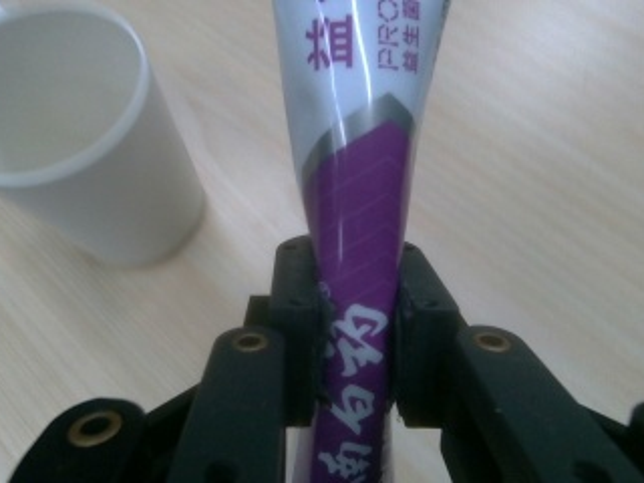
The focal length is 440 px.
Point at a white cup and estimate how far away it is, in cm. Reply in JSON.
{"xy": [51, 131], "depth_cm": 19.4}
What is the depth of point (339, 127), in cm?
7.6
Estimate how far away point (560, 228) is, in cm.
22.9
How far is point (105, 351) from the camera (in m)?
0.212
